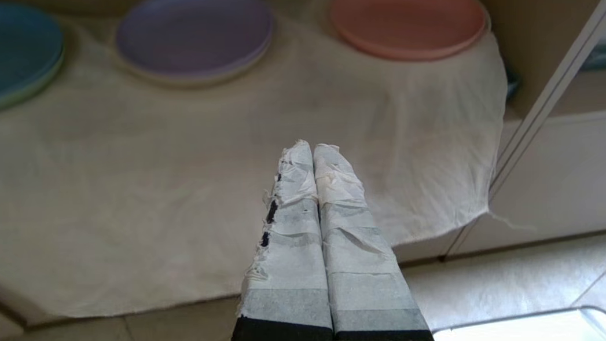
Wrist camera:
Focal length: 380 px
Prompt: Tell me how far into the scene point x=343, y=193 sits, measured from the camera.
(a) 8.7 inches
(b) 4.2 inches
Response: b

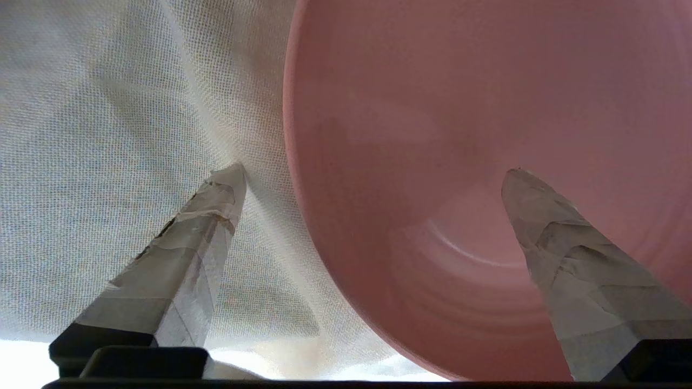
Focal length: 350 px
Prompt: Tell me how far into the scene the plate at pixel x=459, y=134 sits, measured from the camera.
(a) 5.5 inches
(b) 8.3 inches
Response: a

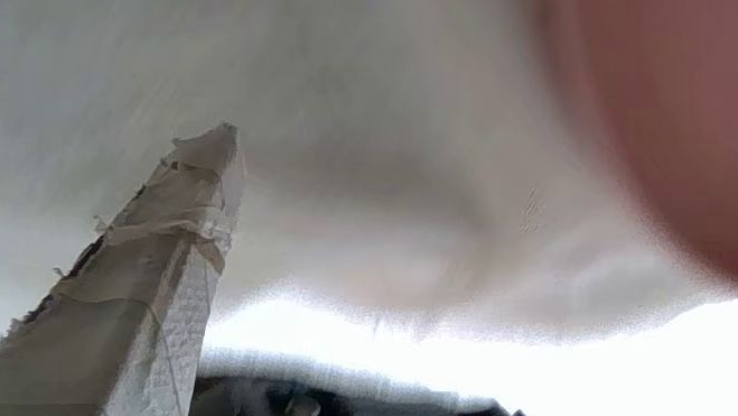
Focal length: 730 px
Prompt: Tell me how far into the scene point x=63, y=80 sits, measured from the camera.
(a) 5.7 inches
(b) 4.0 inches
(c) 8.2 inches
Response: a

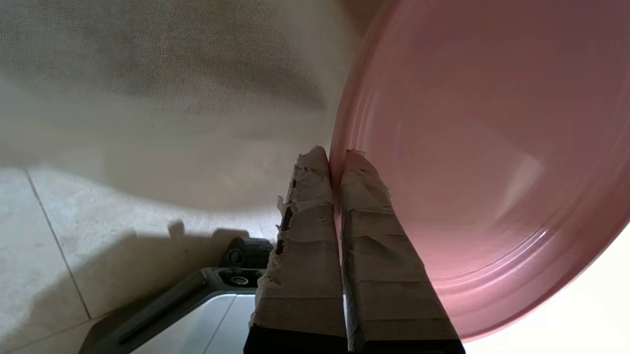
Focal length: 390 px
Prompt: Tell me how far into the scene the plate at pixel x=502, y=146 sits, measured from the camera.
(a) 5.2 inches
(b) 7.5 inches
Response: b

